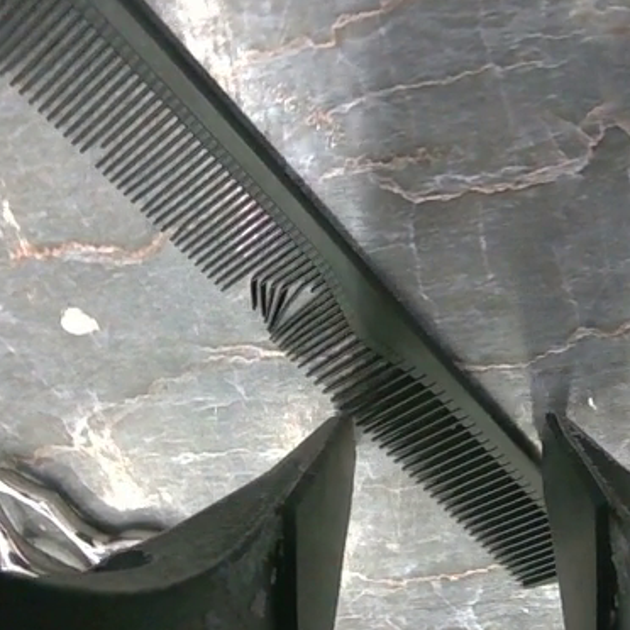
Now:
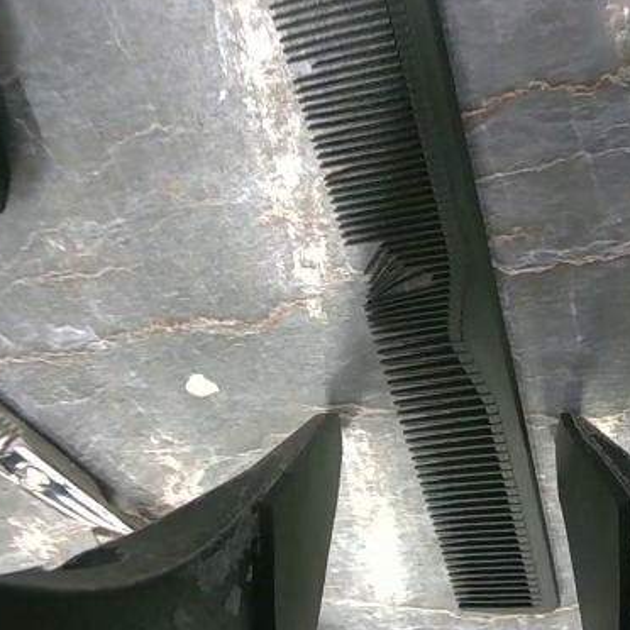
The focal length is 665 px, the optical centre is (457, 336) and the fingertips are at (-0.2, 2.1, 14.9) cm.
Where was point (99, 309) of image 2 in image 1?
out of view
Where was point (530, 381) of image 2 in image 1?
[439, 323]
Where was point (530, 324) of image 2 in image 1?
[438, 258]
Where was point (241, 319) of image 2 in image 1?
[120, 246]
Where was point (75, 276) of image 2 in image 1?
out of view
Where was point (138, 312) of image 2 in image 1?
[0, 235]
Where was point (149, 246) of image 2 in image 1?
[10, 157]
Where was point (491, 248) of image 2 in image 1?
[394, 171]
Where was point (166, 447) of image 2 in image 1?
[43, 392]
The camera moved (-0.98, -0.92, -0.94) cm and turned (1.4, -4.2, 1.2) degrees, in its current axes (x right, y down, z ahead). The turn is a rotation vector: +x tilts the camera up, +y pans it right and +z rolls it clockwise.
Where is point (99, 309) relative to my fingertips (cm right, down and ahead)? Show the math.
Match in image 1: out of view, so can't triangulate
Depth by eye ≈ 14.2 cm
Right of the camera = (x - centre x) · depth / focal length = (99 - 457) · 14.2 / 665 = -7.6 cm
Down from the camera = (y - centre y) · depth / focal length = (309 - 336) · 14.2 / 665 = -0.6 cm
From the fingertips = (right, down, depth) - fingertips = (-7.6, -0.6, 14.2) - (-0.2, 2.1, 14.9) = (-7.4, -2.7, -0.7) cm
Between the fingers? no
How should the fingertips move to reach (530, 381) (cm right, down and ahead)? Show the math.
Match in image 1: (439, 323)
Lens distortion: small
Corrected for the turn = (439, 323) rotated by (-1.4, 4.2, -1.2) degrees = (488, 339)
Parallax in x = 488 - 530 = -42 px
Pixels from centre = 488 - 457 = 31 px
Depth = (focal length · move right - pixels from centre · move ahead) / parallax = (665 · (-0.98) - 31 · (-0.94)) / (-42) = (-651.7 - (-29.14)) / (-42) = -622.56 / (-42) = 14.8 cm
Right of the camera = (x - centre x) · depth / focal length = (530 - 457) · 14.8 / 665 = 1.6 cm
Down from the camera = (y - centre y) · depth / focal length = (381 - 336) · 14.8 / 665 = 1.0 cm
From the fingertips = (right, down, depth) - fingertips = (1.6, 1.0, 14.8) - (-0.2, 2.1, 14.9) = (1.8, -1.1, -0.1) cm
Between the fingers? maybe
